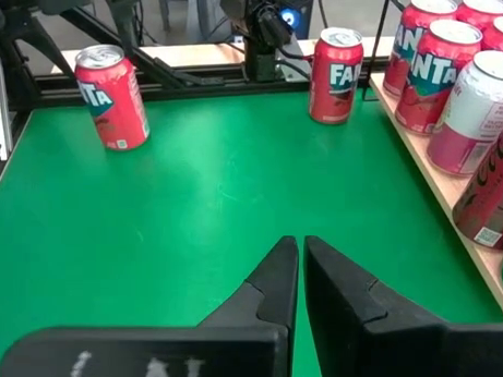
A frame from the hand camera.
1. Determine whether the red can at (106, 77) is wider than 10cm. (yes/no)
No
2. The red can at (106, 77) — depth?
I'd say 39.9cm.
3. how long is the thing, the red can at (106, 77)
I make the red can at (106, 77) about 12.8cm.
